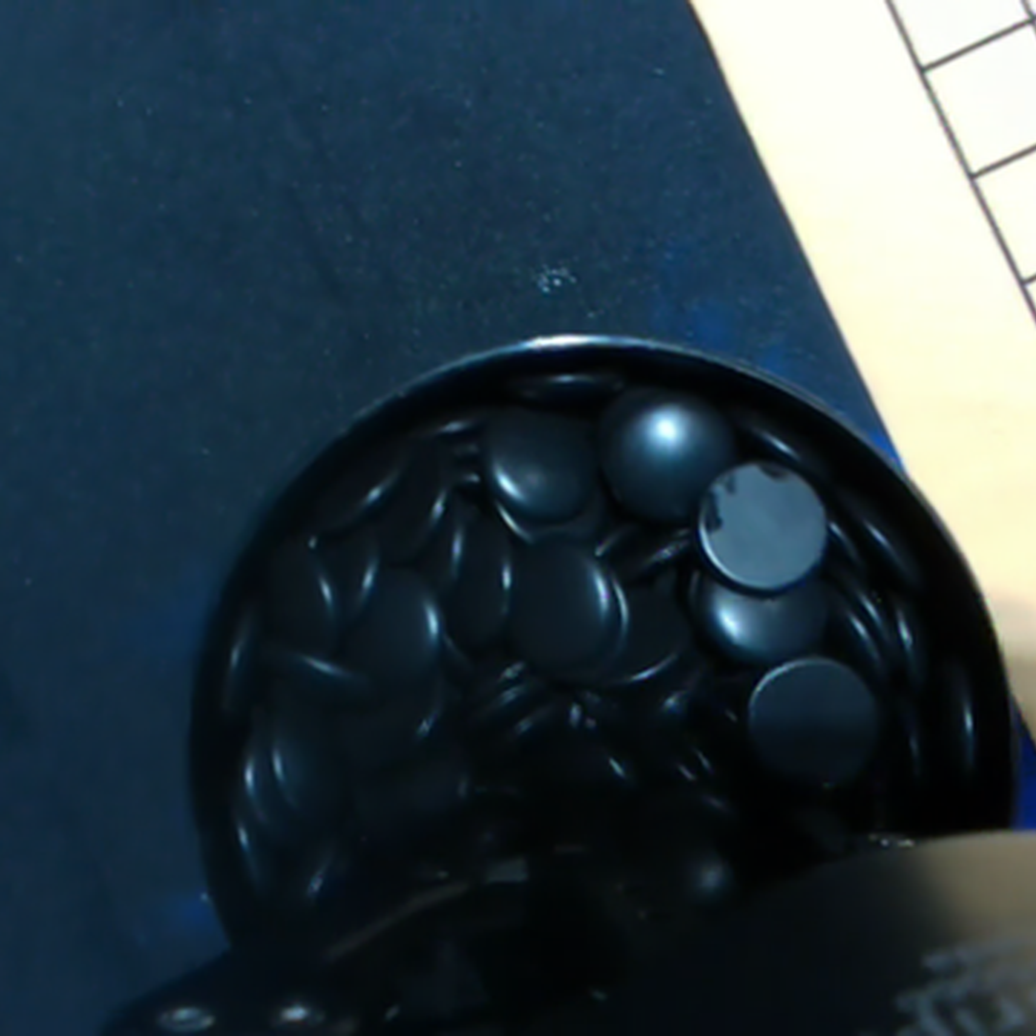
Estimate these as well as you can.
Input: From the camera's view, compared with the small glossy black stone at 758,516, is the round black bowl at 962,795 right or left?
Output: right
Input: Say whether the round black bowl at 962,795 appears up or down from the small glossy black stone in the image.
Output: down
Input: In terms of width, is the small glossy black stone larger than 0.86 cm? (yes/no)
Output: yes
